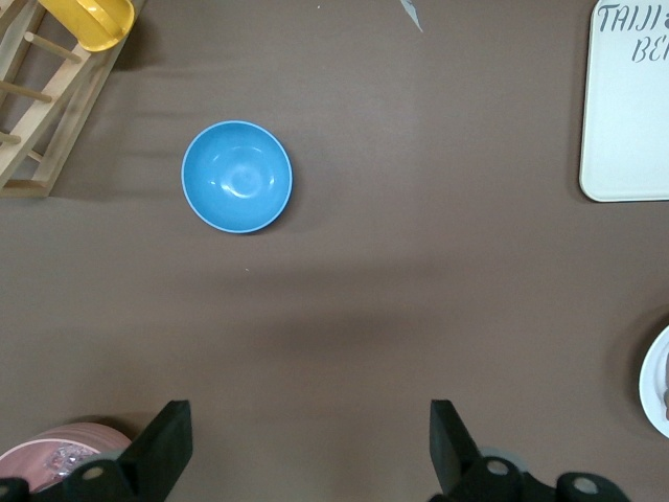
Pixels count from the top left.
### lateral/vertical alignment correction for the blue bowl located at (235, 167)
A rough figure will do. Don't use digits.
one hundred twenty-five millimetres left, one hundred forty-five millimetres up

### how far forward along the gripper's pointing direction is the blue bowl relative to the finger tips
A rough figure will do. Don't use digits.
three hundred eighty-three millimetres

